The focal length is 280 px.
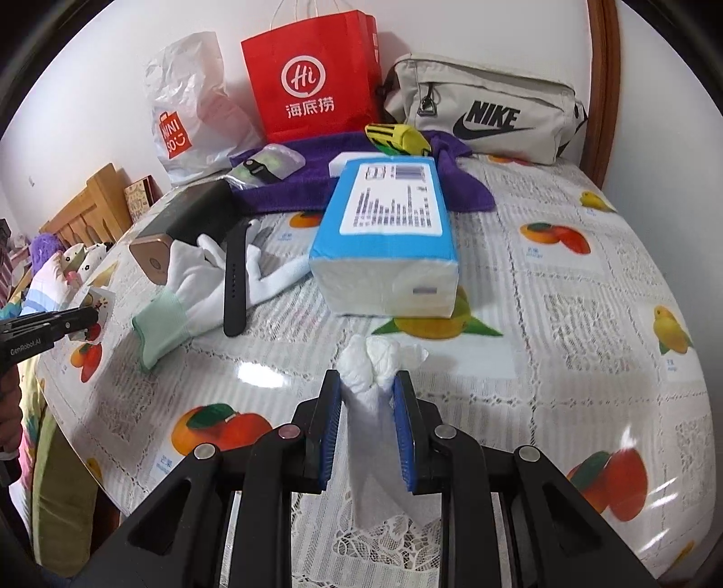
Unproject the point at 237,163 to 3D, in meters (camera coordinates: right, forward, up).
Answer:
(-0.213, 0.376, 0.236)

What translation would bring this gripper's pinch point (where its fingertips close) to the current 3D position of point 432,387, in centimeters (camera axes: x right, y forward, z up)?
(3.7, 2.7, -1.0)

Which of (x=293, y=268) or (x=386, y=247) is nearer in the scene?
(x=386, y=247)

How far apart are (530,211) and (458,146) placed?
0.597 feet

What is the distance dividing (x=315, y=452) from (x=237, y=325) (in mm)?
156

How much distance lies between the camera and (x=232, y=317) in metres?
0.200

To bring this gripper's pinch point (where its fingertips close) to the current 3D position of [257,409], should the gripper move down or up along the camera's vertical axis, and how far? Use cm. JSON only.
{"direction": "down", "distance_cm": 2.8}

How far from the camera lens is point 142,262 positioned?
23.2cm

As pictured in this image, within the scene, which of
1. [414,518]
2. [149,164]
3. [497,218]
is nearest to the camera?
[414,518]

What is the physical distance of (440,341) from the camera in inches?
6.94

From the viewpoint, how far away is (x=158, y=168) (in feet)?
2.055

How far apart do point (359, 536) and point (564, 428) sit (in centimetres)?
13.2

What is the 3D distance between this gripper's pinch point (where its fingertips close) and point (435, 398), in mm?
47

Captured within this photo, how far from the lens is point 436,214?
0.173 metres

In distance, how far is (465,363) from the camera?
0.164 meters

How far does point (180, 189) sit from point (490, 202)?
1.975 feet

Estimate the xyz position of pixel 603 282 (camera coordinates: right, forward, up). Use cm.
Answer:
(22.4, 19.2, 2.4)

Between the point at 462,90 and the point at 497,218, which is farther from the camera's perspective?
the point at 462,90

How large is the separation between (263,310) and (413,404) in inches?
6.27

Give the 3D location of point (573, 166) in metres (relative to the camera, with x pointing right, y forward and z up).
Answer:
(0.412, 0.388, 0.282)

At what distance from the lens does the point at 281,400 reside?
161 mm

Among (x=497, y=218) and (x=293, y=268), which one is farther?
(x=497, y=218)

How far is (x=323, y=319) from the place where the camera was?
0.653ft

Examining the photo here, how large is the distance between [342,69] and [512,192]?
343mm

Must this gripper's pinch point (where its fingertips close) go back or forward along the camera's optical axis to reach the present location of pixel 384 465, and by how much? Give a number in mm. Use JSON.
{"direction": "back", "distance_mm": 25}

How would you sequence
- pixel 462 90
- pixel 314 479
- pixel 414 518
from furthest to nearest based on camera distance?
pixel 462 90
pixel 414 518
pixel 314 479

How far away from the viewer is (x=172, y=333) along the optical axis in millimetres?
191
